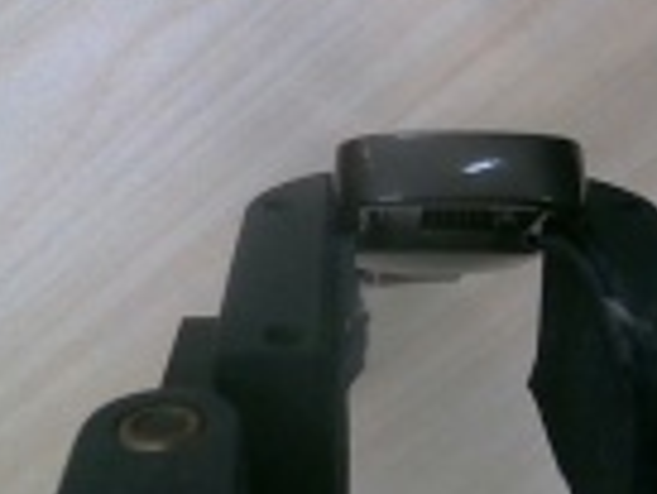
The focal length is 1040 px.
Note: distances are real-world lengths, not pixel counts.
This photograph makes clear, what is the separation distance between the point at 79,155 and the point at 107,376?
54 millimetres

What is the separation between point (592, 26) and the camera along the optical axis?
24.3cm

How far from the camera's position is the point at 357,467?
0.260 m

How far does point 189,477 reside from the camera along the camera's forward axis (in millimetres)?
67

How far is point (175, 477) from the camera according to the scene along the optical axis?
0.067 m

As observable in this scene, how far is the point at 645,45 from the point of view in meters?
0.244

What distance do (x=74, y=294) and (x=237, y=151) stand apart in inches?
2.07

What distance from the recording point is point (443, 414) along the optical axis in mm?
258

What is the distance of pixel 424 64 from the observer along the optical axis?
0.802 ft

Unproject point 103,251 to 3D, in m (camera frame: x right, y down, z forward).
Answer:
(-0.054, 0.001, 0.251)

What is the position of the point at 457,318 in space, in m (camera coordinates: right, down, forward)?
(0.032, 0.017, 0.254)

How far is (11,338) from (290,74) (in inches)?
3.64

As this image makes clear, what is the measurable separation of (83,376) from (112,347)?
0.010 metres

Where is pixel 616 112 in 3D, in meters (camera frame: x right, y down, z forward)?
(0.069, -0.032, 0.247)

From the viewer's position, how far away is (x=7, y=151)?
247 mm

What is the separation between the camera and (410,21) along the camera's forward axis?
24.3 cm
